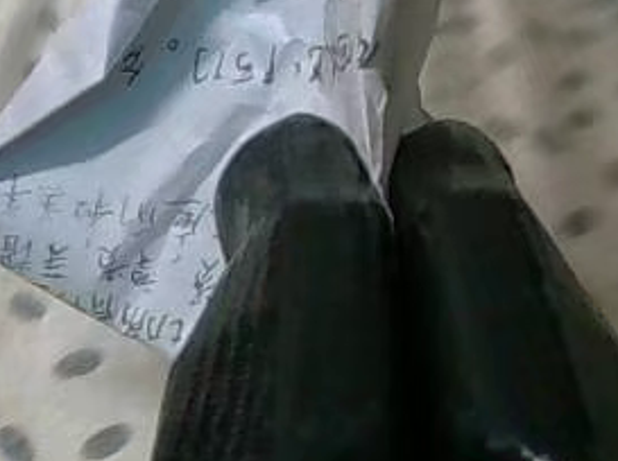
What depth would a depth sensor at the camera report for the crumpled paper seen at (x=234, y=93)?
The crumpled paper seen at (x=234, y=93) sits 13.2 centimetres from the camera.
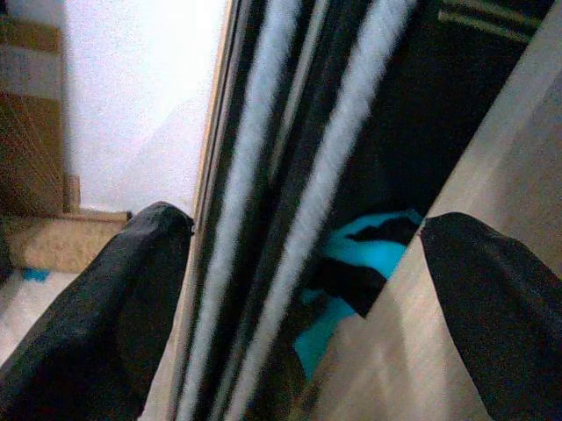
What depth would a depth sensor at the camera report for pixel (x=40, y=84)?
Pixel (x=40, y=84) sits 91.3 centimetres from the camera.
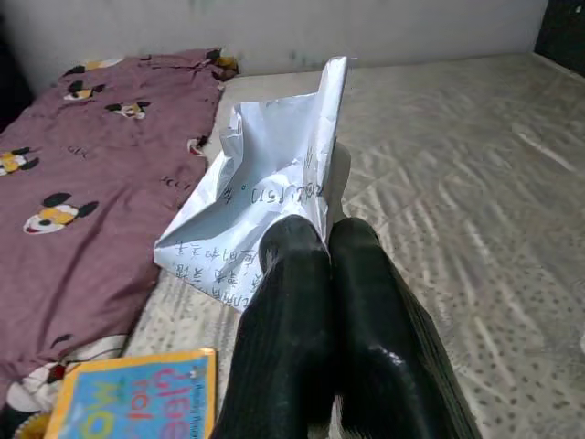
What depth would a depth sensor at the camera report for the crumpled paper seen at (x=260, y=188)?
The crumpled paper seen at (x=260, y=188) sits 13.3 centimetres from the camera.
